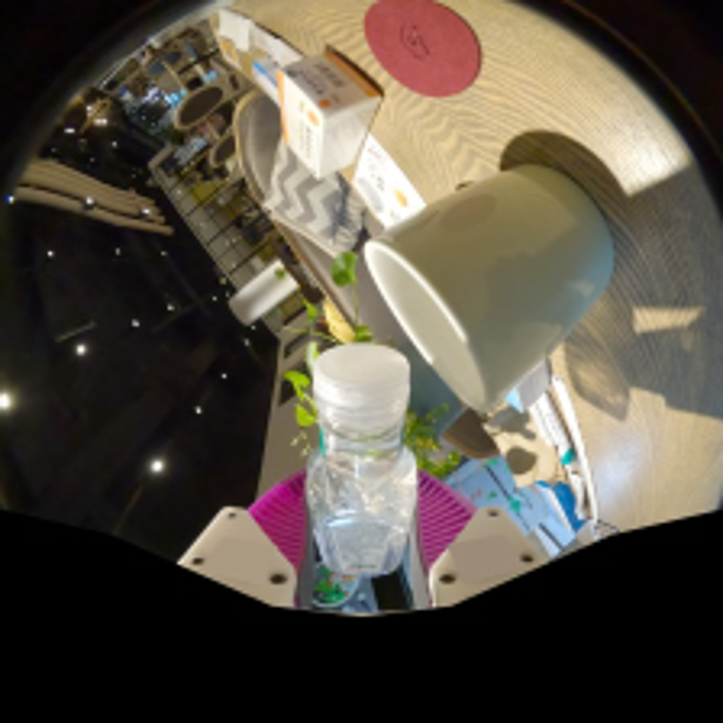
1. Is pixel column 192, row 488 or is pixel column 417, row 392 the farther one from the camera?
Pixel column 192, row 488
2. Can you tell how far pixel column 298, row 430 is from the camera, in metres?
2.80 m
3. Tell me how far into the scene pixel column 172, row 463 sits, measured from the camera. Give it in metres.
2.43 m
4. Find the distance between pixel column 182, row 472 and the camera. Give it in metres.
2.48 m
5. At what distance from the camera does pixel column 169, row 392 appear, in metres?
2.96 m
6. Give me the depth of pixel column 279, row 317. Give it in metres.
6.23 m
7. From pixel column 417, row 392, how far is pixel column 298, row 430, in metres?
2.67 m
8. Distance from pixel column 172, row 463 to pixel column 182, row 472, in metres?
0.16 m
